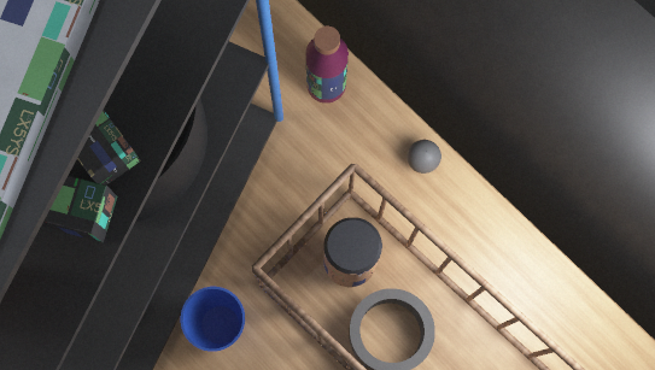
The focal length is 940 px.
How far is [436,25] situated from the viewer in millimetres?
1128

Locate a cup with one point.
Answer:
(212,318)

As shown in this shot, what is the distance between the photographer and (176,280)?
1.166 m

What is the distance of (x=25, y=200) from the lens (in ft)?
1.901

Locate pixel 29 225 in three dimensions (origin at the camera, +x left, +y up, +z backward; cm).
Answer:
(18.6, -2.5, -57.6)

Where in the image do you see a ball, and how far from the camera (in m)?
(424,156), 1.171 m

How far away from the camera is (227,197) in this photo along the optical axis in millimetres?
1192

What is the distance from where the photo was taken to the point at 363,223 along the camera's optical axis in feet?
3.508

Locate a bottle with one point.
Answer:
(326,65)

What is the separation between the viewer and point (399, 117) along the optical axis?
1.227 m

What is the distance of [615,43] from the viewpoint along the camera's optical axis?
852mm

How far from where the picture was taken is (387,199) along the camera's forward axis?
1.057 m

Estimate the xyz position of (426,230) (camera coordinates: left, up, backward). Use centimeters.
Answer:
(-10.9, -5.1, -104.8)
